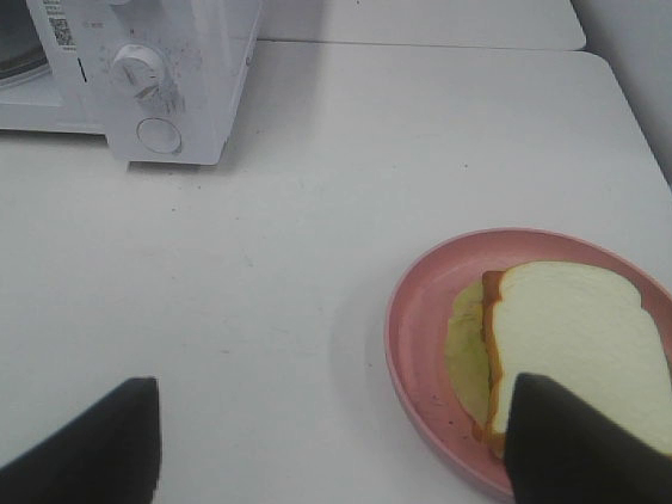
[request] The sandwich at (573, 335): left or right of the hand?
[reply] right
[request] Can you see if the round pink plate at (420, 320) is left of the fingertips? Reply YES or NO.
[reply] NO.
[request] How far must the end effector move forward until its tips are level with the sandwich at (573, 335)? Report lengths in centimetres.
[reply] 21.5
